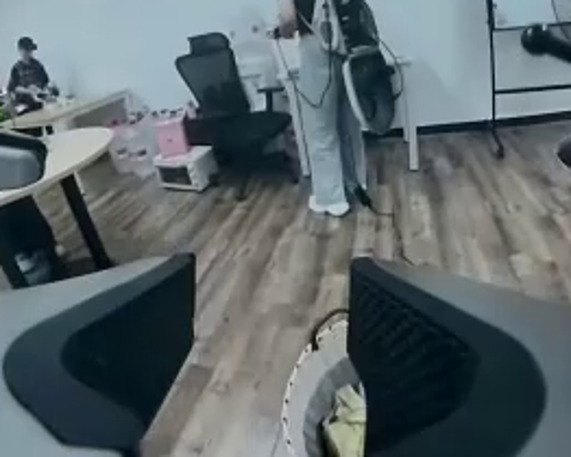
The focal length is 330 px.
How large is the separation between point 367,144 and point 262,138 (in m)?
0.991

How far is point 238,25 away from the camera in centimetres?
218.4

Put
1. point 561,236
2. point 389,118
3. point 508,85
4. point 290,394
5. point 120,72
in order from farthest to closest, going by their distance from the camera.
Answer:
point 120,72, point 508,85, point 389,118, point 561,236, point 290,394

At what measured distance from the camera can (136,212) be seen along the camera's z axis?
231.7 centimetres

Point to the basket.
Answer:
(314, 423)

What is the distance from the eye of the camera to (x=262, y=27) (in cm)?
217.4

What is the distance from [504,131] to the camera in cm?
221.5

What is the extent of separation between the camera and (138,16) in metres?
2.437

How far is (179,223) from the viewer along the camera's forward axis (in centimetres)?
210.5

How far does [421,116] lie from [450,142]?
1.038 ft

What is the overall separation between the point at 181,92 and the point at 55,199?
4.920 feet

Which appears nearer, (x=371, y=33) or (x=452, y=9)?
(x=371, y=33)

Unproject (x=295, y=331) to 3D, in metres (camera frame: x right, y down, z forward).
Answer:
(0.037, 0.391, 1.309)

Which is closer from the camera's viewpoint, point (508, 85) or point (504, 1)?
point (504, 1)

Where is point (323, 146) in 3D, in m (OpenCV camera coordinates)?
(0.206, -0.425, 1.725)

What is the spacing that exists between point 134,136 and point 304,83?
6.056ft

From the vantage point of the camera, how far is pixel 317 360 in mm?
792

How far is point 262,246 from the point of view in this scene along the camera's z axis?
1769 millimetres
